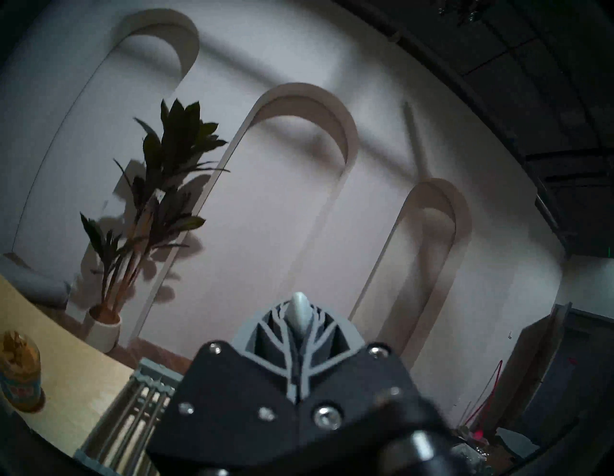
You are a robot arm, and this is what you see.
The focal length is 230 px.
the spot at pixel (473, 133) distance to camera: 190 cm
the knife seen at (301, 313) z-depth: 11 cm
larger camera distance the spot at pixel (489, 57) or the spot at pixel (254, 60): the spot at pixel (489, 57)
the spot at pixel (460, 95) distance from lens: 189 cm
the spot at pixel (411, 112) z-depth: 174 cm
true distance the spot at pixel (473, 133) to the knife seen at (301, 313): 258 cm
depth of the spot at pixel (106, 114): 139 cm
